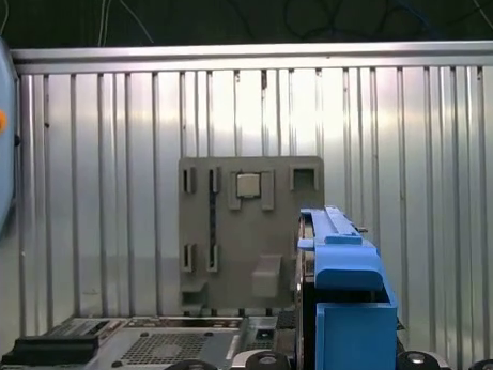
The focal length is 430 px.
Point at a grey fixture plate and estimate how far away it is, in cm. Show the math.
Location: (250, 228)
Opposite edges: (251, 157), (251, 308)
Span in pixels = 308 − 157 = 151 px
Actual span ≈ 21.7 cm
Distance = focal length × actual span / span in pixels = 430 × 21.7 / 151 = 61.8 cm
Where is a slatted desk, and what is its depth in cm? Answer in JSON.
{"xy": [448, 174], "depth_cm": 62.4}
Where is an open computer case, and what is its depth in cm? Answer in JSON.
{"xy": [128, 349], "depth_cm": 49.6}
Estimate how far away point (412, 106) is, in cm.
62.5
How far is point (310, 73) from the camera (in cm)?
62.3
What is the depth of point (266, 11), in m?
1.466
